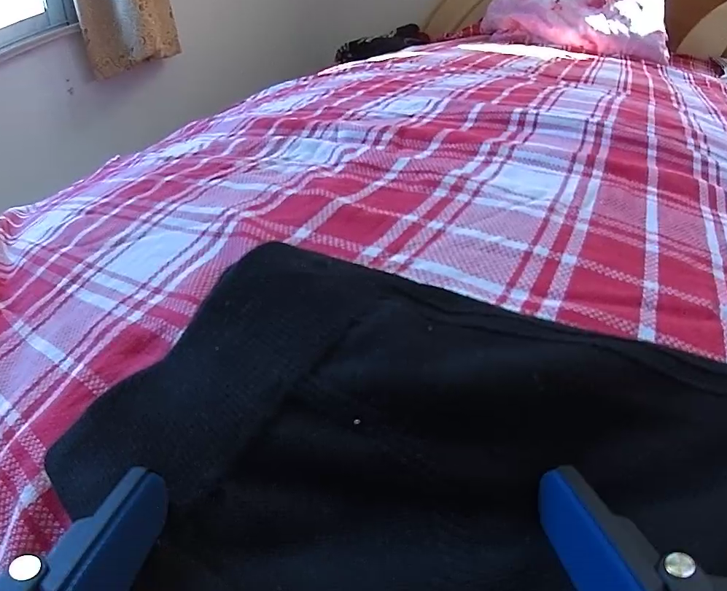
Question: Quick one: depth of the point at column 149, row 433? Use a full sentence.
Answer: Measured from the camera, the point at column 149, row 433 is 4.2 inches away.

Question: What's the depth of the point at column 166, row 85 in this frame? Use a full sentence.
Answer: Along the camera's viewing axis, the point at column 166, row 85 is 46.0 inches out.

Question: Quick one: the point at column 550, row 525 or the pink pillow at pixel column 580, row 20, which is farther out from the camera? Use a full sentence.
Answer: Between the pink pillow at pixel column 580, row 20 and the point at column 550, row 525, the more distant from the lens is the pink pillow at pixel column 580, row 20.

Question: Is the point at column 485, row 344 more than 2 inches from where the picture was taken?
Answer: Yes

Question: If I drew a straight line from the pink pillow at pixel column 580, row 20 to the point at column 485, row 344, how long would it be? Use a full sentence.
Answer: Taking depth into account, the pink pillow at pixel column 580, row 20 and the point at column 485, row 344 are 45.6 inches apart.

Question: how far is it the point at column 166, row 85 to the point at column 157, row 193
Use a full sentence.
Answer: The segment joining the point at column 166, row 85 and the point at column 157, row 193 has a length of 45.3 inches.

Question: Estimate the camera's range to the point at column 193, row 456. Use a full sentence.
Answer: Measured from the camera, the point at column 193, row 456 is 4.1 inches away.

